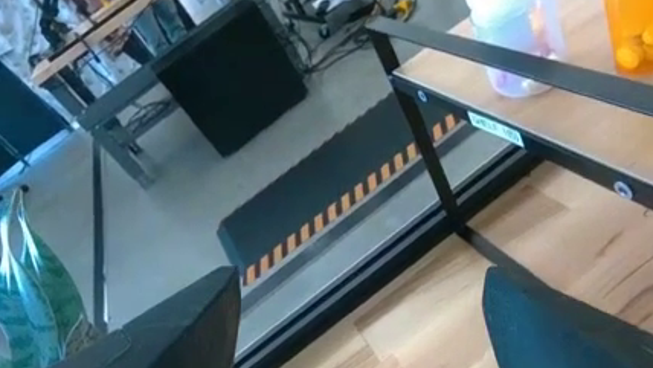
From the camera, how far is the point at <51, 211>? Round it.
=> 3.4 m
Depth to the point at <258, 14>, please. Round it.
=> 2.4 m
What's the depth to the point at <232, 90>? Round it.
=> 2.5 m
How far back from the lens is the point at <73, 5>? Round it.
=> 2.5 m
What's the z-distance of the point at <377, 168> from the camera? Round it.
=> 1.9 m
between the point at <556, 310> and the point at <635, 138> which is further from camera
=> the point at <635, 138>
